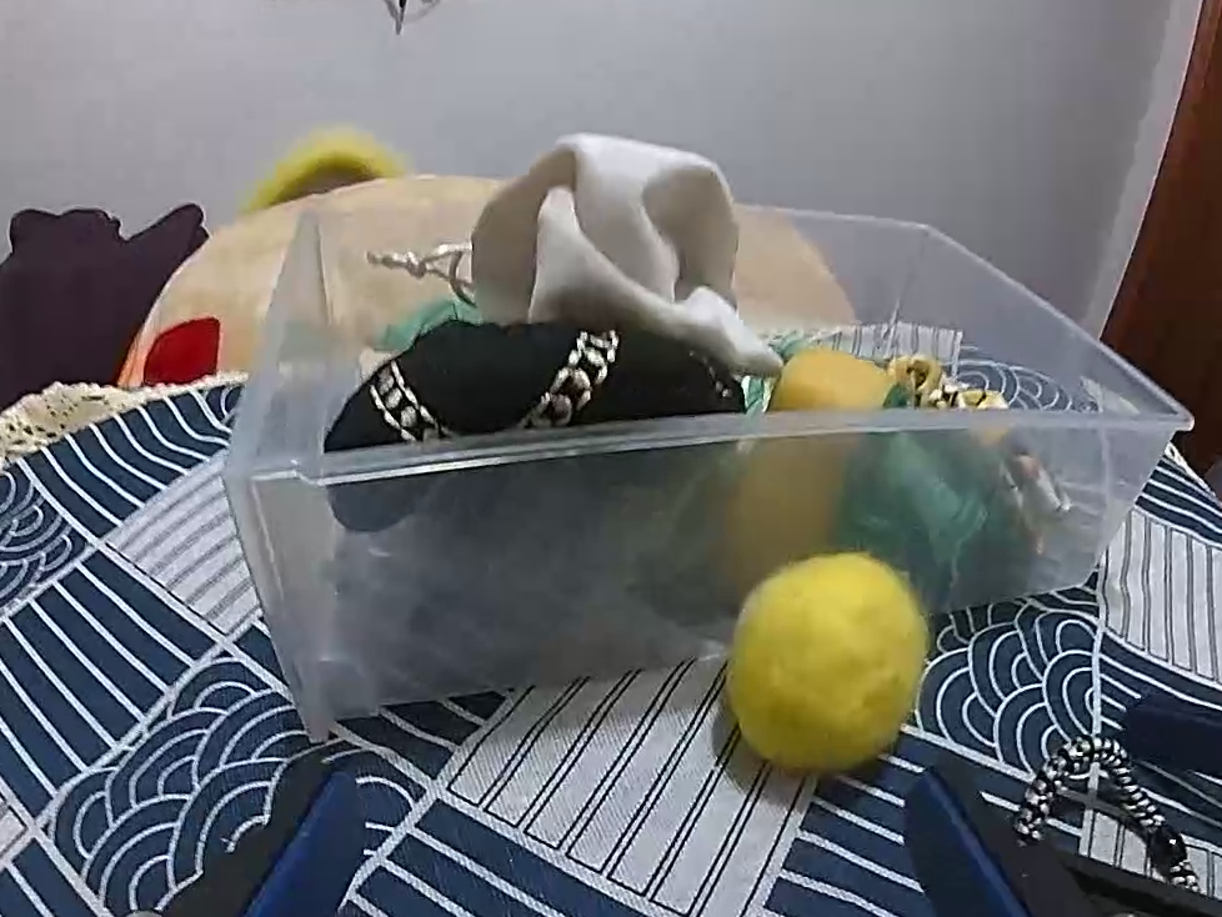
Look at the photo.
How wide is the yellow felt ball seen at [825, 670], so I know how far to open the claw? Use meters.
0.041 metres.
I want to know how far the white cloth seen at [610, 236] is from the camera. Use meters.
0.144 metres.
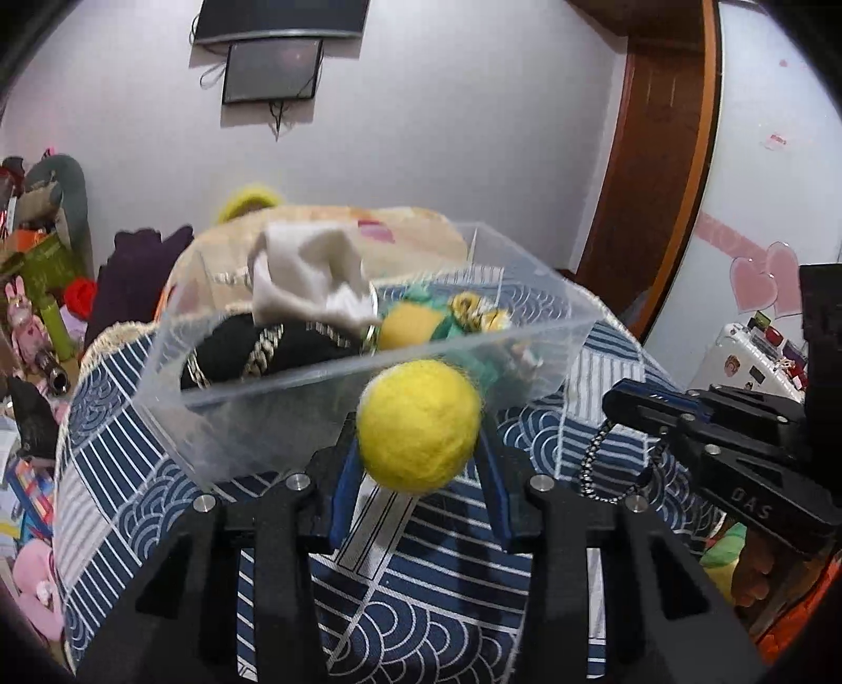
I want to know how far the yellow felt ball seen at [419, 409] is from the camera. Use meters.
0.096 metres.
